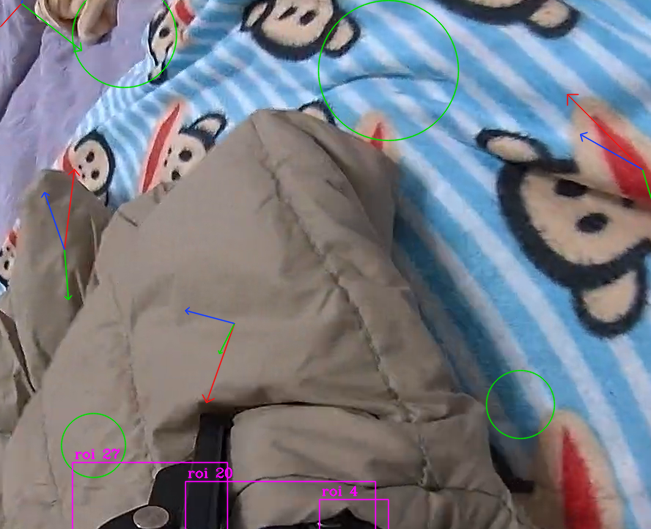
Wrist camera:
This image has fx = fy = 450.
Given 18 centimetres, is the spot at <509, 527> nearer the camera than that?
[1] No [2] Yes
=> [2]
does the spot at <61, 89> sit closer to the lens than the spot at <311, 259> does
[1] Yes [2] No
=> [2]
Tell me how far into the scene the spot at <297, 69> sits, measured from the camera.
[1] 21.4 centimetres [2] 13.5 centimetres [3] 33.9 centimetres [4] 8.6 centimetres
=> [1]
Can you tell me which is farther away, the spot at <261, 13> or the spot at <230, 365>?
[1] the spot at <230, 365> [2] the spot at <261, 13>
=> [2]
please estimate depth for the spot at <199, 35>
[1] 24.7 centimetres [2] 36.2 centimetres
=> [1]
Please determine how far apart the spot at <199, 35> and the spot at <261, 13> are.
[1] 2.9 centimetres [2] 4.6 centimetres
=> [2]
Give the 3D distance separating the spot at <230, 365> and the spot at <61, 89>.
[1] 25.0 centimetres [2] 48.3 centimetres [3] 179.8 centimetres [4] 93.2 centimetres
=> [2]
